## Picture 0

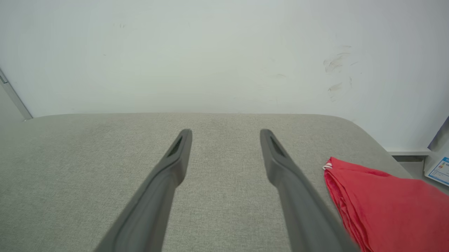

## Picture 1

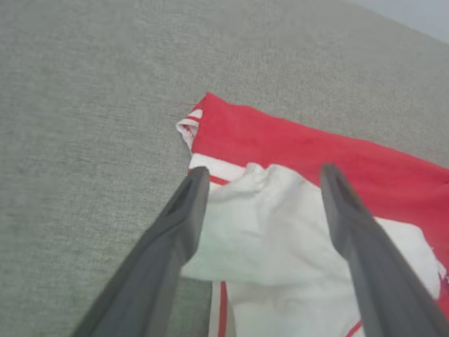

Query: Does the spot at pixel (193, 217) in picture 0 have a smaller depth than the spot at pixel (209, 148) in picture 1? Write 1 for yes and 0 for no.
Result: 0
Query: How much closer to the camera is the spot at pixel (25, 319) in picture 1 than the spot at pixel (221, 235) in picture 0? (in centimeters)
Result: 8.4 centimeters
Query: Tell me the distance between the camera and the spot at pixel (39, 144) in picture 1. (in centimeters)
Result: 17.1 centimeters
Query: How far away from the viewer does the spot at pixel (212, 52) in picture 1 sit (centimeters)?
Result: 22.8 centimeters
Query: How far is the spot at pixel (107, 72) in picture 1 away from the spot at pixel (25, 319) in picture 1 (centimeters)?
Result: 14.5 centimeters
